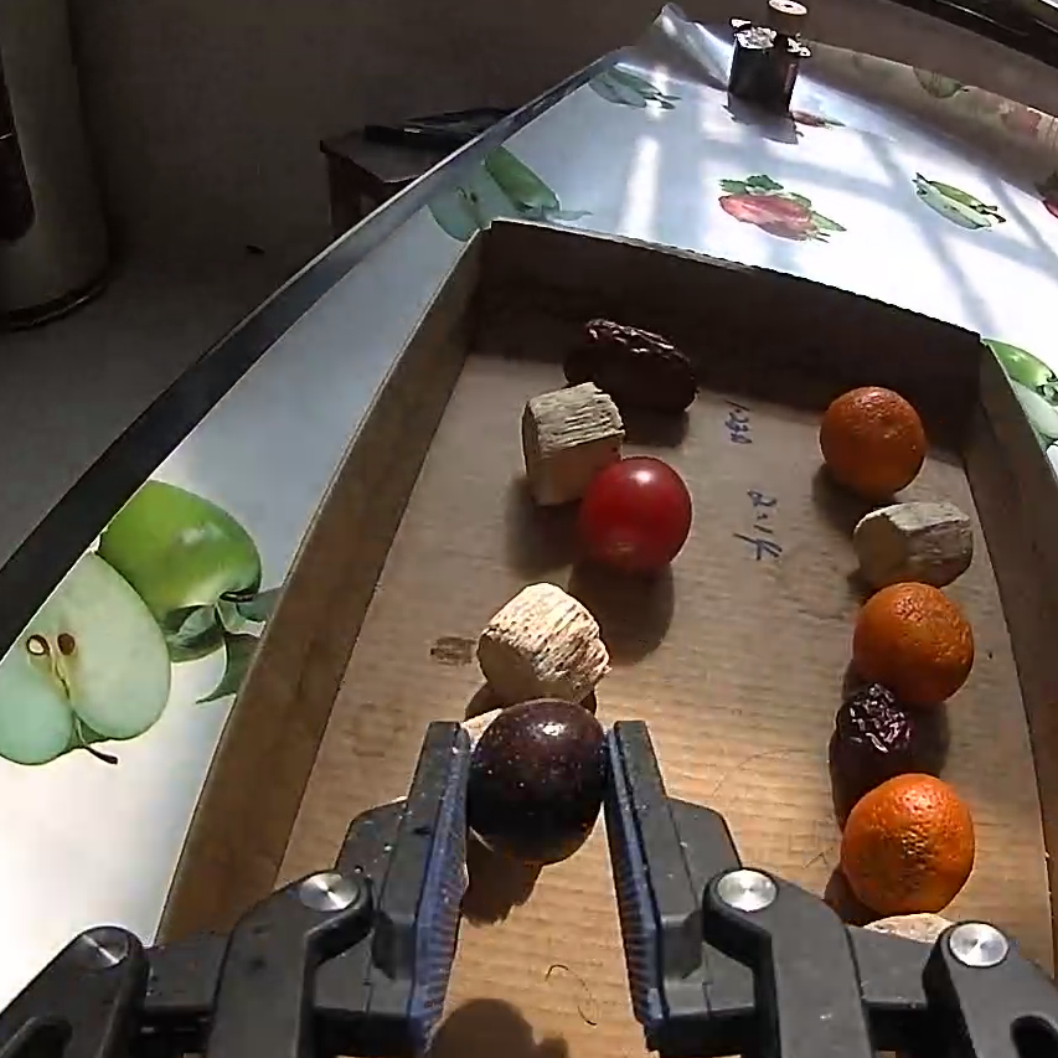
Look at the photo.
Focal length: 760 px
Prompt: For my lab report, what is the width of the red tomato near [636, 511]?
Response: The estimated width of the red tomato near [636, 511] is 2.9 centimetres.

Prompt: If I'm looking through this camera, how far away is the red tomato near [636, 511]?
Response: From the lens, the red tomato near [636, 511] is about 18.9 centimetres away.

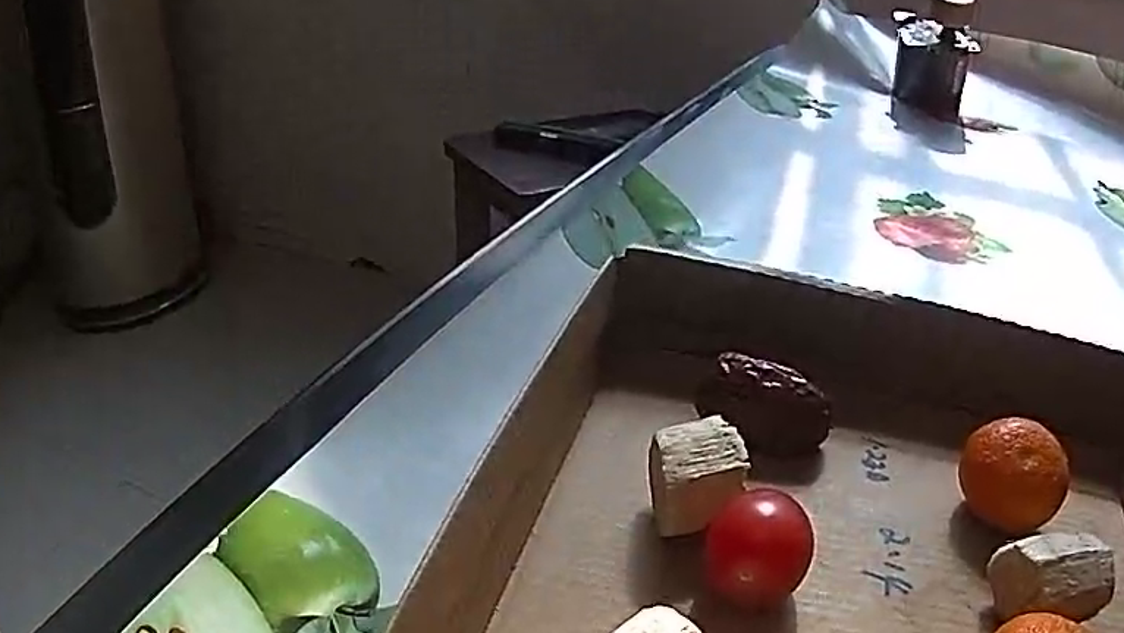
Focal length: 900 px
Prompt: If I'm looking through this camera, how far away is the red tomato near [757, 541]?
Response: From the lens, the red tomato near [757, 541] is about 22.3 centimetres away.

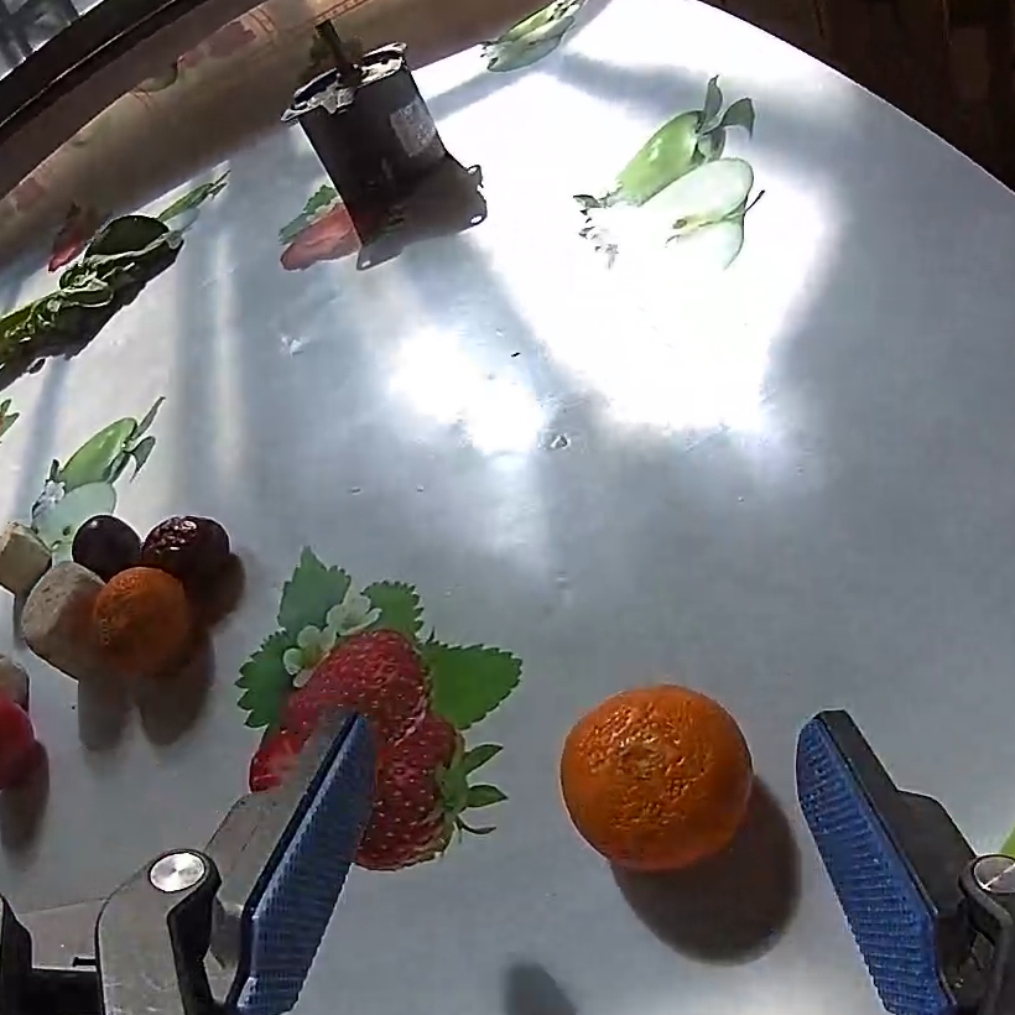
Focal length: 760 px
Prompt: If I'm looking through this camera, how far away is the orange near [654, 768]?
Response: From the lens, the orange near [654, 768] is about 11.7 centimetres away.

